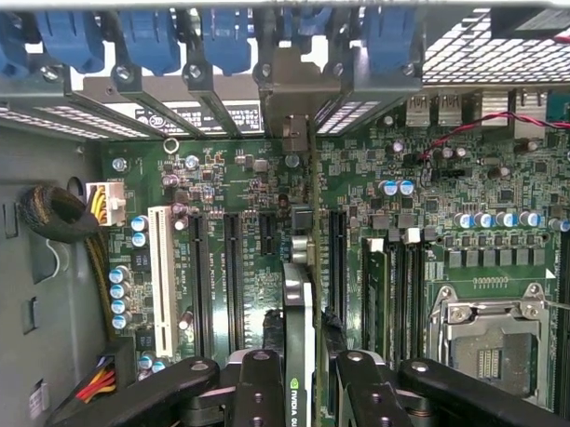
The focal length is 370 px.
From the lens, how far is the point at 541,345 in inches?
8.99

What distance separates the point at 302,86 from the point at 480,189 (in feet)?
0.53

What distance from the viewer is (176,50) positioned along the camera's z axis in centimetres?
9.7

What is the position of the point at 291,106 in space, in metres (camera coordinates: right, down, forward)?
(0.002, -0.038, 0.129)

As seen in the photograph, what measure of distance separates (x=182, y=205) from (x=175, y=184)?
0.54 inches

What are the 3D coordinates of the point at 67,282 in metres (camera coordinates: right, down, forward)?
(-0.112, 0.036, 0.187)

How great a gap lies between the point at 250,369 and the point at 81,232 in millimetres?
113

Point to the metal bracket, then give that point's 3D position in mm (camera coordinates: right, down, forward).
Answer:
[293, 103], at (3, -37, 125)

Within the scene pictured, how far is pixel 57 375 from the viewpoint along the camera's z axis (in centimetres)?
17.5

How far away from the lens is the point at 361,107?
0.426 feet

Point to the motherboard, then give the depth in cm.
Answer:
[433, 192], 22.0 cm

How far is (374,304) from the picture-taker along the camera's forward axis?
0.22 metres

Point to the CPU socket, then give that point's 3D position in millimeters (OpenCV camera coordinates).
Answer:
(484, 345), at (125, 82, 227)

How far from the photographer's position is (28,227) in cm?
15.8

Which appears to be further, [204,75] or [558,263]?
[558,263]

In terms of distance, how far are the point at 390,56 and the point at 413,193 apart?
0.14 m

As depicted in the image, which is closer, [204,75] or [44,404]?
[204,75]

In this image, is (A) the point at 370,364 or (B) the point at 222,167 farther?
(B) the point at 222,167

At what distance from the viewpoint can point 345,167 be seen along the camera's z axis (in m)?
0.22

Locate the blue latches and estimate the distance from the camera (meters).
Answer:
(228, 33), 0.090 meters

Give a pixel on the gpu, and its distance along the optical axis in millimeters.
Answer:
[299,304], 133 millimeters

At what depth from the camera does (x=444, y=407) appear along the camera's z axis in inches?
3.46
